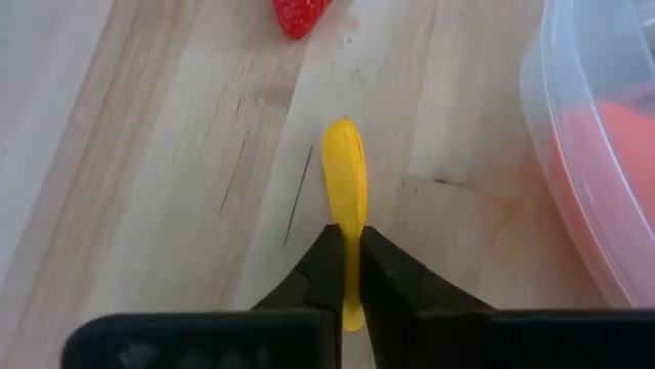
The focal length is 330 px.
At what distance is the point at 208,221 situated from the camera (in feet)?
0.35

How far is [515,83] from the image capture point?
122mm

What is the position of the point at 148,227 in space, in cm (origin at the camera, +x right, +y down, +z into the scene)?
(-5.6, 1.4, 10.5)

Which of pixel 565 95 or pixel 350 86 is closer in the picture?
pixel 565 95

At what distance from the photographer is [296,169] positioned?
0.11m

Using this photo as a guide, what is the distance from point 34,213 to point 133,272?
37 mm

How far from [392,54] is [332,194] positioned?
0.06m

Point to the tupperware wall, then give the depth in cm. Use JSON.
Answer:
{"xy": [573, 154], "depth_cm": 8.2}

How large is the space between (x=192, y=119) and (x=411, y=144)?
76mm

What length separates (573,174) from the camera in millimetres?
82

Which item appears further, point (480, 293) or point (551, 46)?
point (480, 293)

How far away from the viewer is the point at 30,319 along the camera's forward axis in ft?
0.32

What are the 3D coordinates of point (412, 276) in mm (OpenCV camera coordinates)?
(19, 20, 71)

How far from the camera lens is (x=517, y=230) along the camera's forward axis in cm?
11.1

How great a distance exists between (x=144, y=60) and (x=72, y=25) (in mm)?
30

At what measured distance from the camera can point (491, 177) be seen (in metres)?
0.12

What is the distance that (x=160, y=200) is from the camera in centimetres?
10.7
